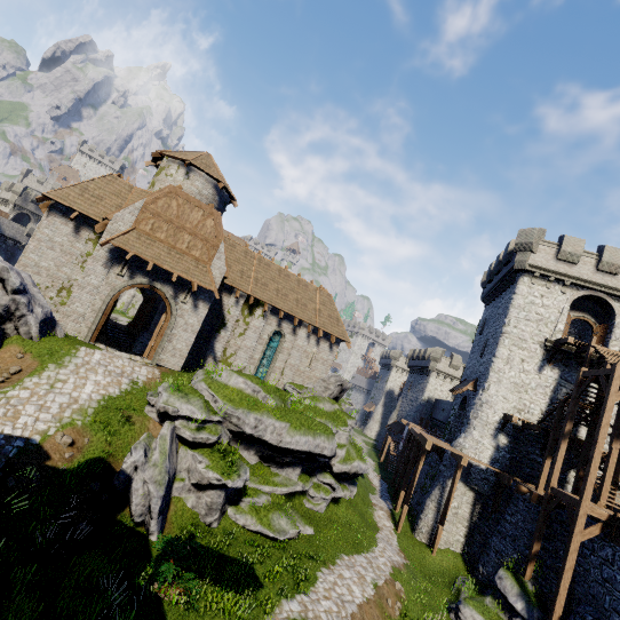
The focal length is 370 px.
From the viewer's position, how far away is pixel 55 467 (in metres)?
10.8

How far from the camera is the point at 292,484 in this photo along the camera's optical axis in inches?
715

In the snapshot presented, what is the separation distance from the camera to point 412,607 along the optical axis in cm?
1605

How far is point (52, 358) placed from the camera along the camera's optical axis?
582 inches

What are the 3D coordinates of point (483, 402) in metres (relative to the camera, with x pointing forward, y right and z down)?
(25.86, 11.98, 6.32)

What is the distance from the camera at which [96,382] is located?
1455cm

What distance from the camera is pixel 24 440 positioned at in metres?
10.7

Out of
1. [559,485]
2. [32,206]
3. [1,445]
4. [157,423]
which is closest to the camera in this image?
[1,445]

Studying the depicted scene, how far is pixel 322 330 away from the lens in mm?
27961

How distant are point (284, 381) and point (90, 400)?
15.0 metres

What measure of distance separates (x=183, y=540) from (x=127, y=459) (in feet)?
10.5

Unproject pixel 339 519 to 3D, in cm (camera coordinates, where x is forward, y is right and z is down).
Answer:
(2008, 154, 1119)

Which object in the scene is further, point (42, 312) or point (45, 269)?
point (45, 269)

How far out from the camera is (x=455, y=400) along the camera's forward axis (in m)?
34.5

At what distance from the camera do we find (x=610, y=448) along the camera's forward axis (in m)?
18.2

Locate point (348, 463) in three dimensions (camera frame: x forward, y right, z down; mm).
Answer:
(21614, 2202, 8867)

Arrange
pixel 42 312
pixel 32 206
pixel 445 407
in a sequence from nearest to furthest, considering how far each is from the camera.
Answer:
pixel 42 312 < pixel 445 407 < pixel 32 206

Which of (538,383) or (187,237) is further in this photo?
(538,383)

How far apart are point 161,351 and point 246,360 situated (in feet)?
22.6

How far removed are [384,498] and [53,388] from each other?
85.3ft

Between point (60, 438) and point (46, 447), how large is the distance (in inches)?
17.4

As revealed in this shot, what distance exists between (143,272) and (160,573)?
13.6 metres

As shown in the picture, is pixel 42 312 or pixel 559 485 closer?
pixel 42 312
